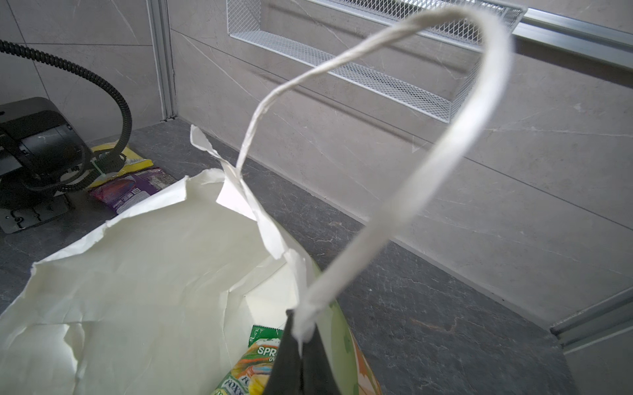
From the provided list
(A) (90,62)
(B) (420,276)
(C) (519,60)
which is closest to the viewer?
(C) (519,60)

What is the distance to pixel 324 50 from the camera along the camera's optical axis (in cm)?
46.4

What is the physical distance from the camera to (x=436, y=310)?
428 mm

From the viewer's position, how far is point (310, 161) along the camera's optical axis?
0.600 meters

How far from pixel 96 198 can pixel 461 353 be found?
2.374 feet

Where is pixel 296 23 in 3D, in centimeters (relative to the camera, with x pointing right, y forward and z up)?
(-1.2, 46.9, 34.8)

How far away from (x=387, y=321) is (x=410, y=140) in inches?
13.14

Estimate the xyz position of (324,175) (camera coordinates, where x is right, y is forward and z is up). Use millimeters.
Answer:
(58, 597, 57)

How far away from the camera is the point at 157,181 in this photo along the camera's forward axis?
0.454 m

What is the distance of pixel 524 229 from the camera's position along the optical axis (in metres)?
0.432

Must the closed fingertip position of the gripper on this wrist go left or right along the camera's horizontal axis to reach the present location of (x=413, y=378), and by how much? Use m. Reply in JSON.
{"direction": "right", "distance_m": 0.170}

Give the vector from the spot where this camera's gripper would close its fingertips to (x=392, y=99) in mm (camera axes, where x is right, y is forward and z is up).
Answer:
(140, 245, 193)

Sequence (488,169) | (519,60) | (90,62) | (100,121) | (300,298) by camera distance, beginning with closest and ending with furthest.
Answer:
(300,298), (519,60), (488,169), (90,62), (100,121)

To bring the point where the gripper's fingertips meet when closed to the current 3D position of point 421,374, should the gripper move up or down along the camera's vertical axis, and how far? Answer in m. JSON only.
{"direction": "down", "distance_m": 0.204}

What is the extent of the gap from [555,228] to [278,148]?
0.612 meters

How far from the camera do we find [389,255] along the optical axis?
503 mm

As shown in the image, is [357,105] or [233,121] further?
[233,121]

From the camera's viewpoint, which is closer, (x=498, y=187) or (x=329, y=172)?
(x=498, y=187)

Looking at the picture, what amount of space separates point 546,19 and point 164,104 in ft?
2.979

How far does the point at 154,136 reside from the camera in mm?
629

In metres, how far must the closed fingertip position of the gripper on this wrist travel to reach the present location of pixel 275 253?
0.030

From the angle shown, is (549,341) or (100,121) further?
(100,121)

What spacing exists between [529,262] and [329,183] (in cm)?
45.1

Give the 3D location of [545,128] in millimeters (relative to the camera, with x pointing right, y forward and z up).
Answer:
(394, 358, 105)

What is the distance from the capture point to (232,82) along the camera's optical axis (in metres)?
0.611

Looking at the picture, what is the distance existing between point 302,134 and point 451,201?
375 millimetres

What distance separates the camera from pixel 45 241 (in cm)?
35.2
